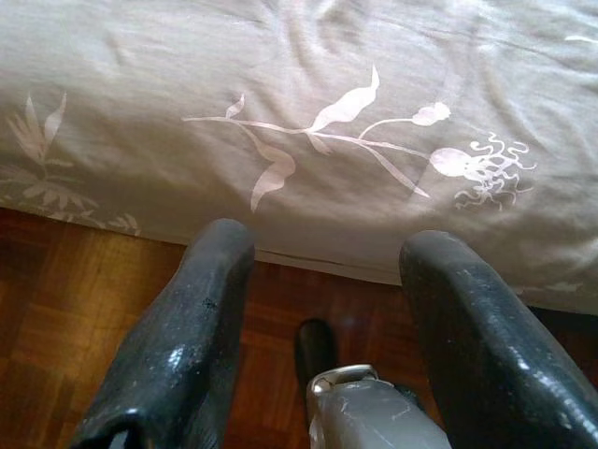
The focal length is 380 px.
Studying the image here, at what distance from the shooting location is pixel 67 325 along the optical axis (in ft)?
2.34

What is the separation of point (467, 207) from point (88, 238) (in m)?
0.71

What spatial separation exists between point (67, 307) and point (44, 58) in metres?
0.57

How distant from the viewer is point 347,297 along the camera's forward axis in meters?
0.72

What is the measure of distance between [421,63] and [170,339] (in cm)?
29.0

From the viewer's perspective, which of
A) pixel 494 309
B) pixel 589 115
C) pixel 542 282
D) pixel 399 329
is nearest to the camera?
pixel 494 309

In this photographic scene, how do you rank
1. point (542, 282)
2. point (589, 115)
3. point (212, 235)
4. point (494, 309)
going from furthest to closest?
1. point (542, 282)
2. point (589, 115)
3. point (212, 235)
4. point (494, 309)

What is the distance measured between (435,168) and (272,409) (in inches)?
22.95

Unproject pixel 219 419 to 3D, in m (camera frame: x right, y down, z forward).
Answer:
(-0.014, 0.035, 0.068)

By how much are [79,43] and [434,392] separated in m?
0.34

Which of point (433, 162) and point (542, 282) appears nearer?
point (433, 162)

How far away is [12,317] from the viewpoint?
718 millimetres

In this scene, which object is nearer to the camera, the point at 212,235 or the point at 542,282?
the point at 212,235

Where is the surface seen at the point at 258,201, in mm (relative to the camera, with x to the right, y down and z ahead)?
(-33, -19, 302)

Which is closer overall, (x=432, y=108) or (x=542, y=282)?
(x=432, y=108)

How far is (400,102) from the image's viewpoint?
280 mm

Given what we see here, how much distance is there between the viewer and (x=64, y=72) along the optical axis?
0.953 feet

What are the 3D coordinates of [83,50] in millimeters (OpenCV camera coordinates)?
(-168, -137, 292)

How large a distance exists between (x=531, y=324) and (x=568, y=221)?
10.58 inches

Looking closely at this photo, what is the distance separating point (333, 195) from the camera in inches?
11.43

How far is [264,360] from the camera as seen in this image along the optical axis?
27.72 inches

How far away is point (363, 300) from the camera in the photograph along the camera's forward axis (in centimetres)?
71.6

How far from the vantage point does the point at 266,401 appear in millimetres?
694
